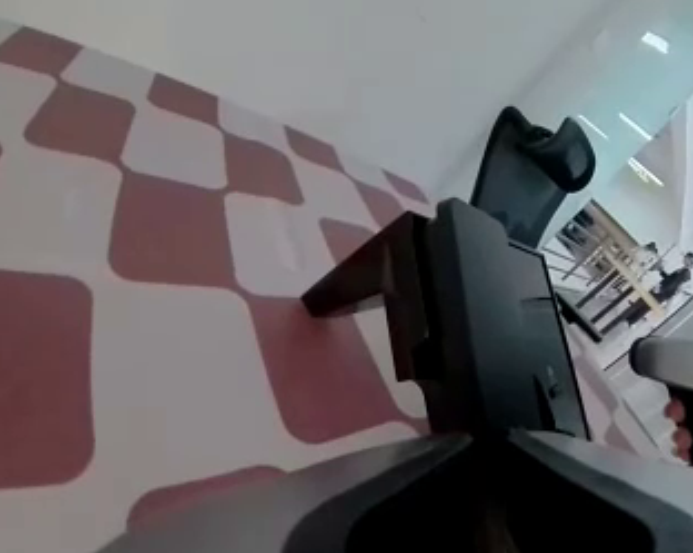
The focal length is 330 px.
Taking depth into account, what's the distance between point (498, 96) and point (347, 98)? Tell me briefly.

roughly 560 mm

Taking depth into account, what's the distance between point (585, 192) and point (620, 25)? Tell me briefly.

roughly 1018 mm

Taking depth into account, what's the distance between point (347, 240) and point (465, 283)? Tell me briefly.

roughly 175 mm

